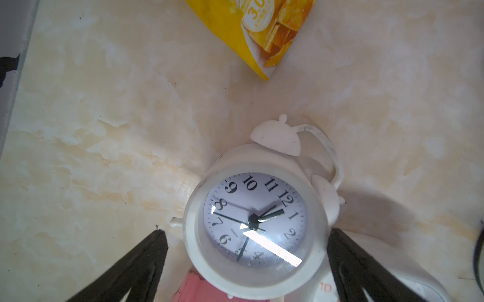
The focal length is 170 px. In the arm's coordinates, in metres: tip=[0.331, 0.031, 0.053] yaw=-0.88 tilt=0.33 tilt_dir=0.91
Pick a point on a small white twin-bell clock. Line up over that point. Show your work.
Small white twin-bell clock: at (255, 224)
Spot straight below the gripper: (245, 226)
Error right in the image ≈ 0.006 m
Error up in the image ≈ 0.001 m
Image right, in the arm's axes = (cos(yaw), sin(yaw)) = (cos(-0.88), sin(-0.88)) = (0.637, -0.771)
Image up, in the arm's axes = (-sin(yaw), cos(yaw)) = (0.771, 0.637)
Move = error right × image right + error up × image up = 0.006 × (0.637, -0.771) + 0.001 × (0.771, 0.637) = (0.005, -0.004) m
Goal = tip + move = (0.331, 0.031) + (0.005, -0.004) = (0.336, 0.027) m
Distance to move = √(0.005² + (-0.004)²) = 0.006 m
Lined up before the move (within 0.02 m)? 0.006 < 0.02, so yes
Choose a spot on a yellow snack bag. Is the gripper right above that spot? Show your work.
Yellow snack bag: at (262, 33)
Spot straight below the gripper: (245, 226)
Error right in the image ≈ 0.009 m
Error up in the image ≈ 0.108 m
Image right, in the arm's axes = (cos(yaw), sin(yaw)) = (cos(-0.88), sin(-0.88)) = (0.637, -0.771)
Image up, in the arm's axes = (-sin(yaw), cos(yaw)) = (0.771, 0.637)
Move = error right × image right + error up × image up = 0.009 × (0.637, -0.771) + 0.108 × (0.771, 0.637) = (0.089, 0.062) m
Goal = tip + move = (0.331, 0.031) + (0.089, 0.062) = (0.420, 0.093) m
Distance to move = √(0.089² + 0.062²) = 0.108 m
Lined up (within 0.02 m)? 0.108 ≥ 0.02, so no
